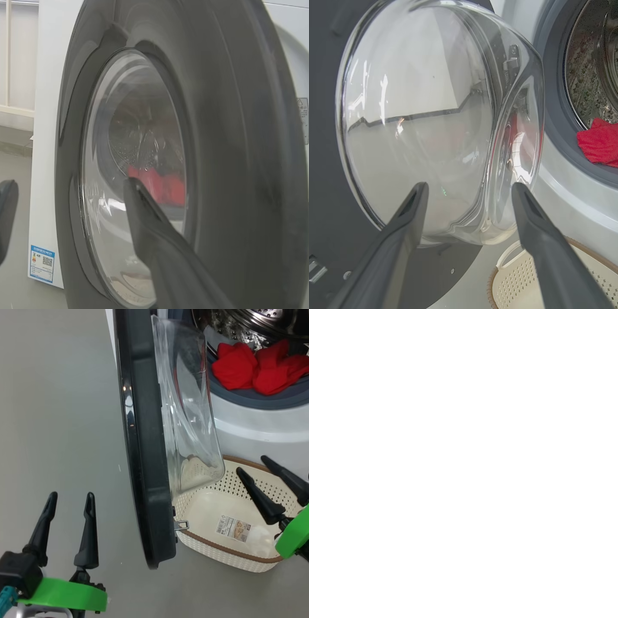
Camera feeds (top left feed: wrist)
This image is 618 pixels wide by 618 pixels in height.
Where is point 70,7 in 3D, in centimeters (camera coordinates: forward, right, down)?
(41.0, -13.5, -24.8)

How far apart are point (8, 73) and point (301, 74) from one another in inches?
44.90

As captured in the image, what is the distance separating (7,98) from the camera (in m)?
1.169

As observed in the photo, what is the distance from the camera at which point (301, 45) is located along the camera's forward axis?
441 mm

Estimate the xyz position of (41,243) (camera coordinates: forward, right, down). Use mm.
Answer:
(597, -262, 214)

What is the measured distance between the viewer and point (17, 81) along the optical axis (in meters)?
1.148

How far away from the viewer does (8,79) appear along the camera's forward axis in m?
1.132

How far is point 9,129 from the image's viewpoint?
128.2 cm

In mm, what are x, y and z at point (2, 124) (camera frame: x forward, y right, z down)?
(1294, -817, -158)

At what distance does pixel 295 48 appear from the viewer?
1.457 feet

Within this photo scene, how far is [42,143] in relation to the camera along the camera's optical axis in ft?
1.628

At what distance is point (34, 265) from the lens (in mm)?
629

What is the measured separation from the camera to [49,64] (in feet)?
1.443
